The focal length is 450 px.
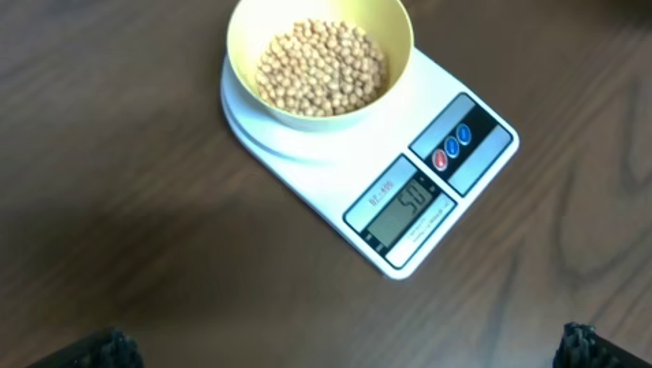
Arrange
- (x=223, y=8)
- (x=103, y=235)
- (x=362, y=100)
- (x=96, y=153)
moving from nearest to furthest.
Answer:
(x=362, y=100)
(x=103, y=235)
(x=96, y=153)
(x=223, y=8)

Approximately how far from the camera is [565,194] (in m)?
0.333

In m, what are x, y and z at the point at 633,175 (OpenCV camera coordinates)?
(0.245, -0.007, 0.338)

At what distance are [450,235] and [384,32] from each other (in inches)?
6.08

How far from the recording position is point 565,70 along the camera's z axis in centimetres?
37.5

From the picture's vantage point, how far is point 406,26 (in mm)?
293

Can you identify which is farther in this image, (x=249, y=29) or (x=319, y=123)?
(x=249, y=29)

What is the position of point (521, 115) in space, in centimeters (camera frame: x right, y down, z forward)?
(16.1, -5.6, 35.9)

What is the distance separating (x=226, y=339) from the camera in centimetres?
29.9

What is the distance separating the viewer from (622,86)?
368 mm

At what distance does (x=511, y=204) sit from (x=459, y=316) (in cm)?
9.5

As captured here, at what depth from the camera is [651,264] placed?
1.023 ft

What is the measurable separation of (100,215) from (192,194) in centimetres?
6.7

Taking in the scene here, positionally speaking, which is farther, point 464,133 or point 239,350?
point 464,133

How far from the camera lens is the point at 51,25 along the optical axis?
0.396m

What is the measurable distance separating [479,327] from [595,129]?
19.3 cm

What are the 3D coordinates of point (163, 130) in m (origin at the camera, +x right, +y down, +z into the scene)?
(-0.127, -0.042, 0.358)

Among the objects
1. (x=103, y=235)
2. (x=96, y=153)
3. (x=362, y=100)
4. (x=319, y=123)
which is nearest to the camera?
(x=319, y=123)

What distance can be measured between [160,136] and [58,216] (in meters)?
0.093

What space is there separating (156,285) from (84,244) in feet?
0.206

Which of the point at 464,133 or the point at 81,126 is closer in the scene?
the point at 464,133

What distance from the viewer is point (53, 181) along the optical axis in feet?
1.126

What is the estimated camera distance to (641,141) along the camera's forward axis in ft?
1.145
